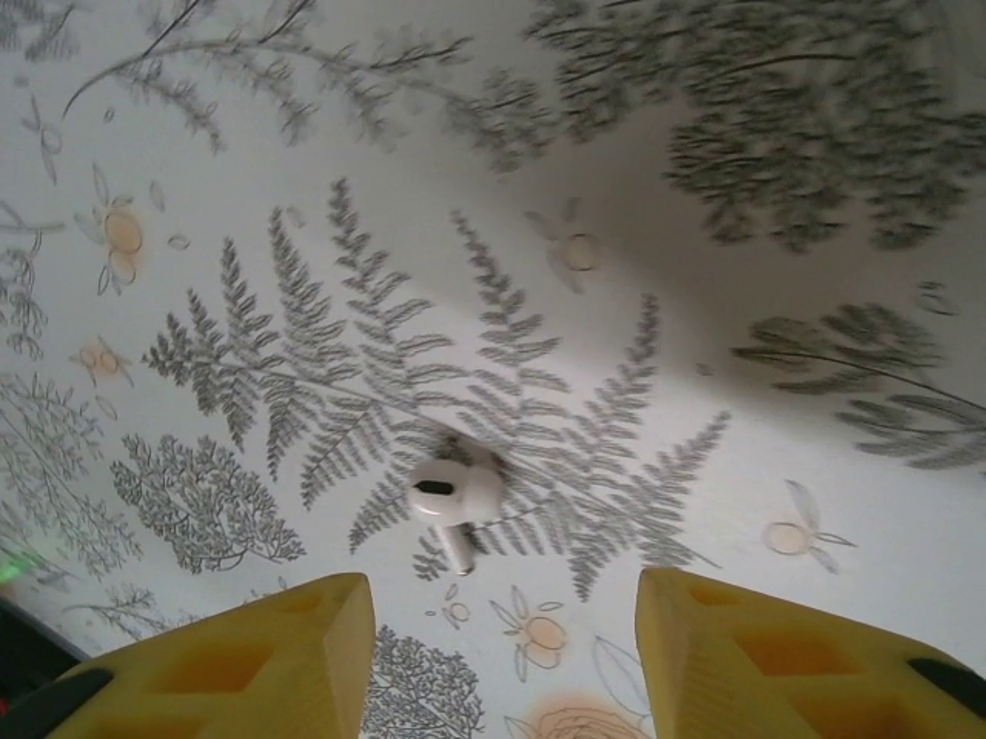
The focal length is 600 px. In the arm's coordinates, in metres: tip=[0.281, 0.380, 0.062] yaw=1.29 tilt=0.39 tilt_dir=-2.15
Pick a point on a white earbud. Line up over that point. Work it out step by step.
White earbud: pixel (450, 493)
Spot straight below the gripper: (580, 462)
Offset right in the picture ≈ -0.027 m
Offset up in the picture ≈ -0.007 m
Picture right, in the arm's axes = (cos(yaw), sin(yaw)) = (cos(1.29), sin(1.29)) = (0.277, 0.961)
Picture up, in the arm's axes = (-sin(yaw), cos(yaw)) = (-0.961, 0.277)
Move = offset right × picture right + offset up × picture up = -0.027 × (0.277, 0.961) + (-0.007) × (-0.961, 0.277) = (-0.001, -0.028) m
Goal = tip + move = (0.281, 0.380) + (-0.001, -0.028) = (0.280, 0.352) m
Distance to move = √((-0.001)² + (-0.028)²) = 0.028 m
Lined up to begin with (within 0.02 m)? 0.028 ≥ 0.02, so no
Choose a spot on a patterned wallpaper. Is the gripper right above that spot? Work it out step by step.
Patterned wallpaper: pixel (644, 250)
Spot straight below the gripper: (580, 462)
Offset right in the picture ≈ 0.011 m
Offset up in the picture ≈ 0.047 m
Picture right, in the arm's axes = (cos(yaw), sin(yaw)) = (cos(1.29), sin(1.29)) = (0.277, 0.961)
Picture up, in the arm's axes = (-sin(yaw), cos(yaw)) = (-0.961, 0.277)
Move = offset right × picture right + offset up × picture up = 0.011 × (0.277, 0.961) + 0.047 × (-0.961, 0.277) = (-0.042, 0.024) m
Goal = tip + move = (0.281, 0.380) + (-0.042, 0.024) = (0.239, 0.404) m
Distance to move = √((-0.042)² + 0.024²) = 0.048 m
Lined up (within 0.02 m)? 0.048 ≥ 0.02, so no
